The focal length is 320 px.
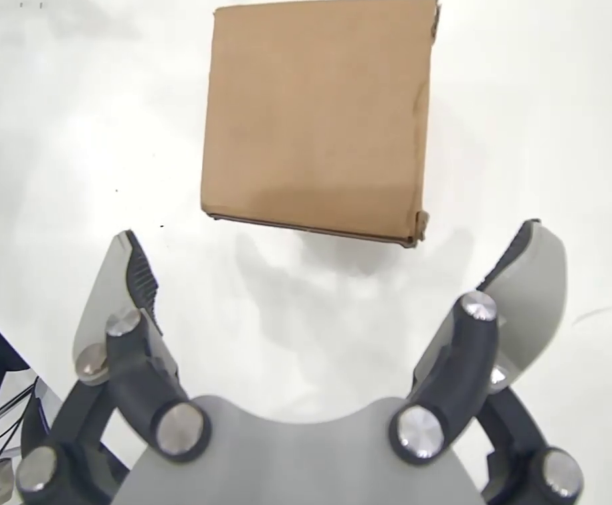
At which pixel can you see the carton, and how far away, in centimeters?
(319, 116), 9.6 centimeters

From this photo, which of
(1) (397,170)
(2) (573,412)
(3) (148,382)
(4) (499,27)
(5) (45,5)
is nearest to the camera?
(3) (148,382)

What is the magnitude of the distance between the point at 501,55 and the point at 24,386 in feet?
3.143

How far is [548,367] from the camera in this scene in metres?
0.179

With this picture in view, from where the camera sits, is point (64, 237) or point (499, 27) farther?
point (64, 237)

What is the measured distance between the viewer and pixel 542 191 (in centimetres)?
16.3

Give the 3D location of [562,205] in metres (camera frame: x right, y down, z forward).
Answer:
(0.139, -0.024, 0.162)

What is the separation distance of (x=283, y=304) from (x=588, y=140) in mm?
198

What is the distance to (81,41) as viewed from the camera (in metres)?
0.208

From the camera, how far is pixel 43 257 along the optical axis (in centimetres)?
24.8

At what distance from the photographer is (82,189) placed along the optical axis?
9.02 inches

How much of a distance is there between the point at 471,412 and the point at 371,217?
0.056 metres

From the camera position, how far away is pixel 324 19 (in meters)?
0.091

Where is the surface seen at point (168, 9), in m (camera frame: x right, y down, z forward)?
(-0.094, -0.162, 0.191)

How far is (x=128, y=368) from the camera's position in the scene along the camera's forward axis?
0.244 ft

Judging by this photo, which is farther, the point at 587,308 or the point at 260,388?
the point at 260,388

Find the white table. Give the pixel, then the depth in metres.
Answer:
[566, 37], 0.145 metres

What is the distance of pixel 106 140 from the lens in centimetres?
21.8

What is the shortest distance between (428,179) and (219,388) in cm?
19.5
